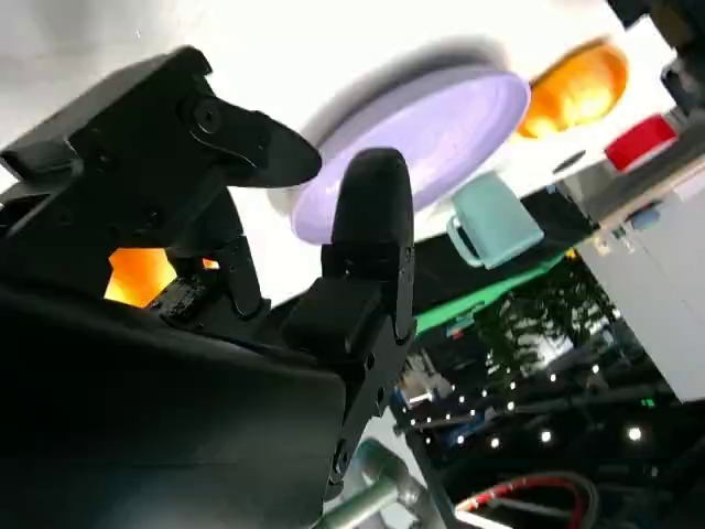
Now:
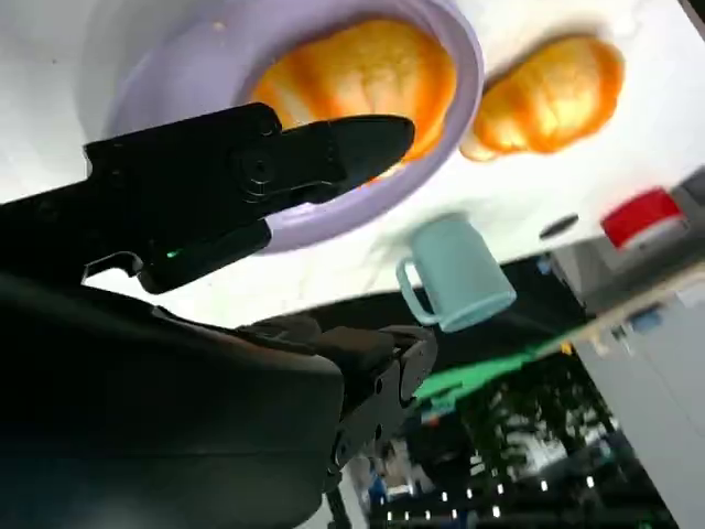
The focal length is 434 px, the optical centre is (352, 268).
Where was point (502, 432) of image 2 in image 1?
[513, 335]
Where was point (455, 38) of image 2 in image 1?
[514, 85]
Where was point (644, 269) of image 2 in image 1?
[642, 170]
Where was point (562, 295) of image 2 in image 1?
[570, 214]
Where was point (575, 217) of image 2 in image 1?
[583, 152]
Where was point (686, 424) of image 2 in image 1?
[682, 307]
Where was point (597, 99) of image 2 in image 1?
[610, 92]
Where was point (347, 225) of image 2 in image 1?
[418, 205]
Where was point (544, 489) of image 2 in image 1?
[553, 380]
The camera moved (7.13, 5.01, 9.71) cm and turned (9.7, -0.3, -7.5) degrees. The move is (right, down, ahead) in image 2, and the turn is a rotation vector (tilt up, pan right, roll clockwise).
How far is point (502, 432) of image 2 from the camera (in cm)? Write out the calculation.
Match in image 1: (513, 335)
Lens distortion: small
With the camera's turn undone = (513, 335) rotated by (-9.7, 0.3, 7.5) degrees = (508, 435)
Shift in x = 508 - 502 = 6 px, too small to triangulate
Depth: about 397.9 cm
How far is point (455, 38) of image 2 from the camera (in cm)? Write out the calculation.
Match in image 1: (514, 85)
Lens distortion: small
With the camera's turn undone = (514, 85) rotated by (-9.7, 0.3, 7.5) degrees = (525, 187)
Shift in y = 187 - 38 = 149 px
Pixels from centre = 187 - 268 = -81 px
Depth = (focal length * move down - pixels from centre * move ahead) / shift = (434 * 5.01 - (-81) * 9.71) / 149 = (2174.34 - (-786.51)) / 149 = 2960.85 / 149 = 19.9 cm
